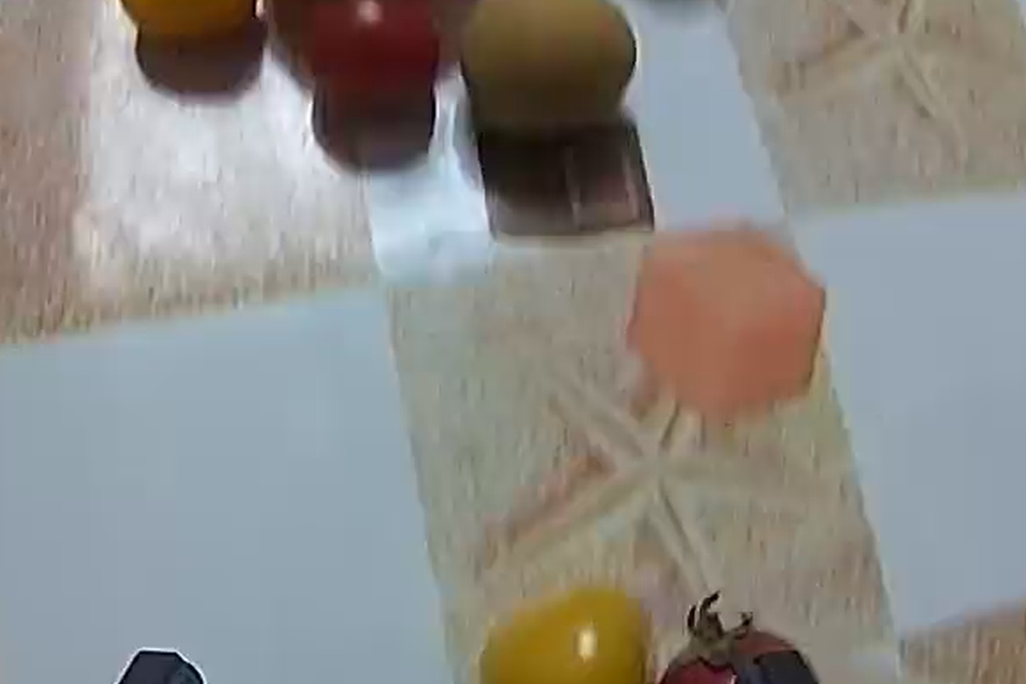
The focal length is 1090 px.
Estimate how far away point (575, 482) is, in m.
0.149
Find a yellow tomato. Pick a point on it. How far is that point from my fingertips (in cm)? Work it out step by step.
Where the fingertips would meet: pixel (465, 673), depth ≈ 13.1 cm
Yellow tomato: pixel (568, 663), depth ≈ 12.7 cm
Ahead = object depth - fingertip depth = 12.7 - 13.1 = -0.4 cm
Right of the fingertips ≈ 1.2 cm
Down from the fingertips ≈ -0.2 cm
Total distance = √(ahead² + right² + down²) = √((-0.4)² + 1.2² + (-0.2)²) = 1.3 cm
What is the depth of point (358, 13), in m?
0.150
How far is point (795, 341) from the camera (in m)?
0.157
